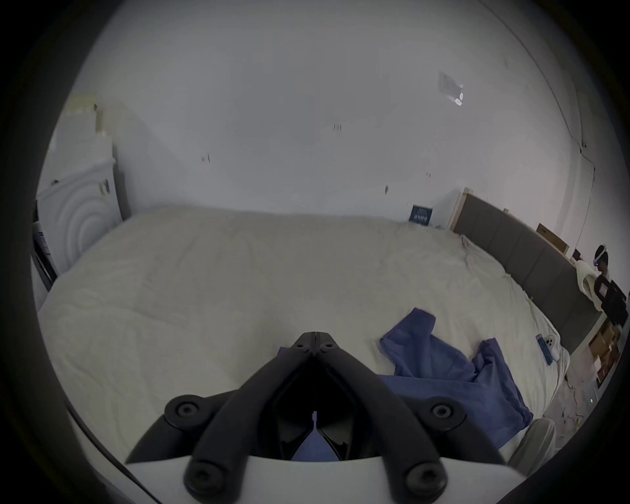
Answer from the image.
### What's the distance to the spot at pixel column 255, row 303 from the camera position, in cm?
39.8 cm

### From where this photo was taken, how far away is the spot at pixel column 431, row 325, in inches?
14.6 in

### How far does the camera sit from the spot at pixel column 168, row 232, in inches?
22.7 in

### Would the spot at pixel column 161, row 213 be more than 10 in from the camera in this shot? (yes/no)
yes

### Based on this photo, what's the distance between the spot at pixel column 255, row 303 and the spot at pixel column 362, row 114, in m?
0.947 m

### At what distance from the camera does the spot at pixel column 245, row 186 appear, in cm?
87.6 cm

